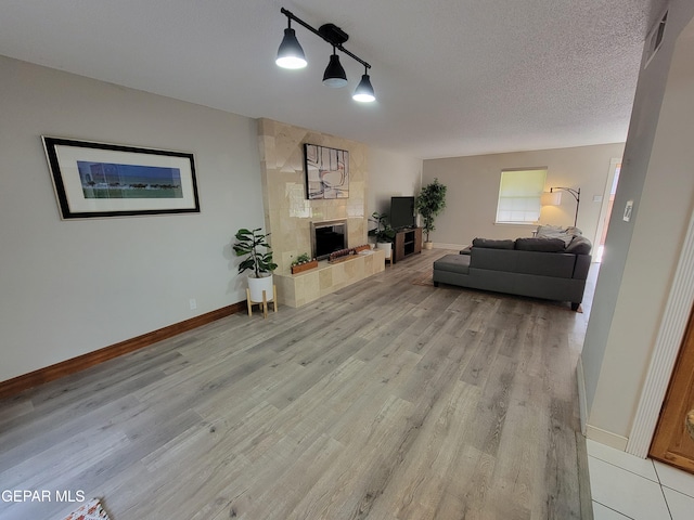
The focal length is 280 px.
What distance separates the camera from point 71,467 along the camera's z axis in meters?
1.55

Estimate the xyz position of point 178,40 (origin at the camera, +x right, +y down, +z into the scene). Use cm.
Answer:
(-103, -135, 170)

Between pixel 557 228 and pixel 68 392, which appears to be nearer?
pixel 68 392

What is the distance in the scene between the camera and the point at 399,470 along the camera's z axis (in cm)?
148

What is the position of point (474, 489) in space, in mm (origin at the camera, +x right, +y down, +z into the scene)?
(635, 1143, 1381)

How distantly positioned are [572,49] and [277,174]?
3031 mm

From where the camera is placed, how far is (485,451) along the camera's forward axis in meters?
1.59

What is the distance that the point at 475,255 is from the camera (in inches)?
159

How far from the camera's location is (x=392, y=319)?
3.31 m

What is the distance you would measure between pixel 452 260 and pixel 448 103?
2.34m

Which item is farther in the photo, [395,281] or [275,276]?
[395,281]

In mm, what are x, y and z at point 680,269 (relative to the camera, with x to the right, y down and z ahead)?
(1556, 43, 1293)

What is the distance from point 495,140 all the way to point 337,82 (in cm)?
421

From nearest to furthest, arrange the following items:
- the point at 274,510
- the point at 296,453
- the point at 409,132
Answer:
the point at 274,510 → the point at 296,453 → the point at 409,132

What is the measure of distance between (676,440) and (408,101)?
10.1ft

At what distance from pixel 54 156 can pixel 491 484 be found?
142 inches

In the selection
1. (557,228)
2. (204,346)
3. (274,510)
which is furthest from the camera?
(557,228)

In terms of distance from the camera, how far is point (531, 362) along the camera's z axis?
8.02 ft

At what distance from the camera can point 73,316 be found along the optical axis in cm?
234

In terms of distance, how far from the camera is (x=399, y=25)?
1.56 m

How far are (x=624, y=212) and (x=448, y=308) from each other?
2.19 meters

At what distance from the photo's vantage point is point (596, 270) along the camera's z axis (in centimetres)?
525

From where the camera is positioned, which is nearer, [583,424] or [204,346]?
[583,424]
